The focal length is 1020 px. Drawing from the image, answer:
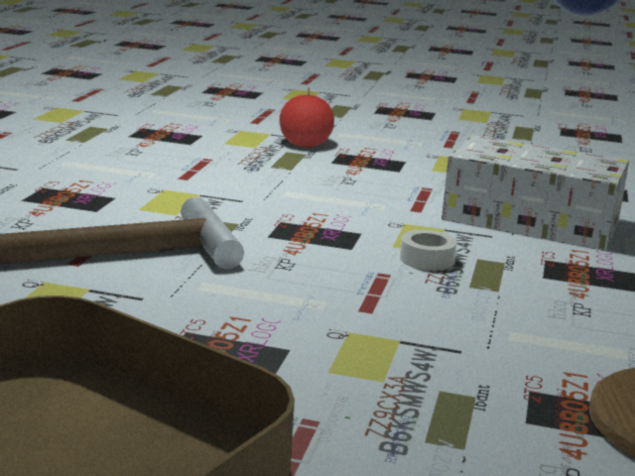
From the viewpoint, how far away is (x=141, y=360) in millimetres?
661

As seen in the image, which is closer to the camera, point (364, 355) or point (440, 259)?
point (364, 355)

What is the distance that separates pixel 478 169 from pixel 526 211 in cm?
6.0

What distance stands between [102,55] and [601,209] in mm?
960

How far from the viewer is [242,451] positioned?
0.523 metres

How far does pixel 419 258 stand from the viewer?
877 millimetres

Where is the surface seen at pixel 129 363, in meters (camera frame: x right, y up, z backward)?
(-0.123, -0.082, -0.668)

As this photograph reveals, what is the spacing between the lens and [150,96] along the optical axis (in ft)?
4.575

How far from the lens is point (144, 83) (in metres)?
1.463

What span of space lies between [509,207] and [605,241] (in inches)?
3.69

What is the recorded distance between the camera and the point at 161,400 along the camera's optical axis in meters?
0.647

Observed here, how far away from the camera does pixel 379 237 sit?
946 millimetres

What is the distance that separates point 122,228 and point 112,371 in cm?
21.0

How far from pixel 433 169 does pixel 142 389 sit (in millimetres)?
583

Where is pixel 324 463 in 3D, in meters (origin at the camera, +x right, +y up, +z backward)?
(0.004, -0.132, -0.597)

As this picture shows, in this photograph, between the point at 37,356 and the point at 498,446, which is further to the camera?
the point at 37,356

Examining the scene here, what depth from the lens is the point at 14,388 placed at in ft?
2.133

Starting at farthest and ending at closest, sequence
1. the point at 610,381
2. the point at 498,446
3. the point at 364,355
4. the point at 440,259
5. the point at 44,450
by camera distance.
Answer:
1. the point at 440,259
2. the point at 364,355
3. the point at 610,381
4. the point at 498,446
5. the point at 44,450

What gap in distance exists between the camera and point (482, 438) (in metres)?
0.632

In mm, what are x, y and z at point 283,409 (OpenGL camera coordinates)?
(-20, -99, -591)

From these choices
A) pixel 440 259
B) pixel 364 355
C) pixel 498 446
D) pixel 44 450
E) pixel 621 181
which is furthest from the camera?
pixel 621 181

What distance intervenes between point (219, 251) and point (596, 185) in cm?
35.1
